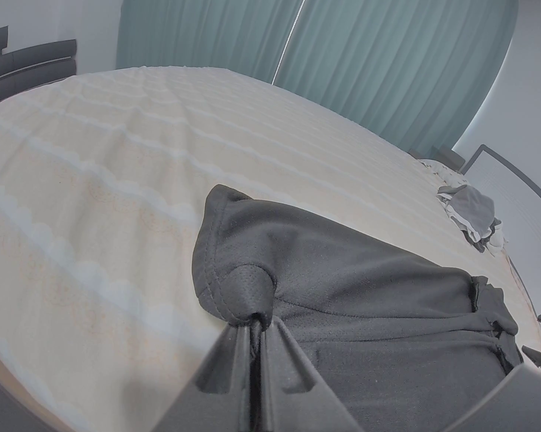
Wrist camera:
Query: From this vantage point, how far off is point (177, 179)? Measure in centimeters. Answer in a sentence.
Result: From the viewpoint of this photo, point (177, 179) is 16.6 centimeters away.
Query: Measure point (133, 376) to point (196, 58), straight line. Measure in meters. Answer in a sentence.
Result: A straight line from point (133, 376) to point (196, 58) would be 1.940 meters long.
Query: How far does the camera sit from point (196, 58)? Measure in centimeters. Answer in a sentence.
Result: The z-distance from the camera to point (196, 58) is 127.3 centimeters.
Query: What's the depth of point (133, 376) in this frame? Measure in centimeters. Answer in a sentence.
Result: Point (133, 376) appears at a camera distance of 6.0 centimeters.
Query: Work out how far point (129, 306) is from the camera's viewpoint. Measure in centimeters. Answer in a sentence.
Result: The distance from the camera to point (129, 306) is 8.2 centimeters.
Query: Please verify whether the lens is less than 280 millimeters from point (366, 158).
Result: No.
